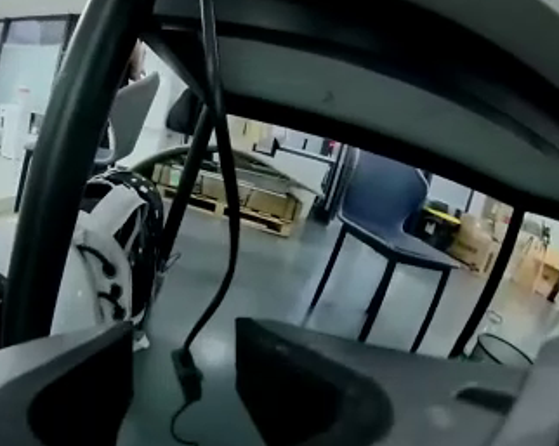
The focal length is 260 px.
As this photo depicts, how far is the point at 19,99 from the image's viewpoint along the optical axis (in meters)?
2.198

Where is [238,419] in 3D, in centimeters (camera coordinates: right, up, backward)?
(-6.4, -46.4, -55.6)

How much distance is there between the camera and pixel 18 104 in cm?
220.2

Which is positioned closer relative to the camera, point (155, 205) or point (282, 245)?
point (155, 205)

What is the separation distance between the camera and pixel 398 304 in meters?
1.580

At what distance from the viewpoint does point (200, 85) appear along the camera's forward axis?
354 mm

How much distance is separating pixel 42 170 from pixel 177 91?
3102 millimetres

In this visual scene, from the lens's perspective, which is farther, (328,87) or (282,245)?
(282,245)

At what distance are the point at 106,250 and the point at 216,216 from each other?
1.738 metres

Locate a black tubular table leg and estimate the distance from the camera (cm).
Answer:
(70, 117), 12.2 cm

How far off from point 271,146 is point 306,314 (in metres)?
2.219

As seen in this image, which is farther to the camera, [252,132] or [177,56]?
[252,132]

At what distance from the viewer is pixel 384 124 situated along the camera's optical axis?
554mm

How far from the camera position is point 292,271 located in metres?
1.542

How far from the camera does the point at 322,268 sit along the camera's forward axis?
1761 mm

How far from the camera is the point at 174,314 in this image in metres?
0.809

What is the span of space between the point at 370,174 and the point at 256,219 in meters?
1.153

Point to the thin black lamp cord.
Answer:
[214, 99]

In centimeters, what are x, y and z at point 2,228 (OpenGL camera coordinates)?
(-40.6, -2.0, -25.0)
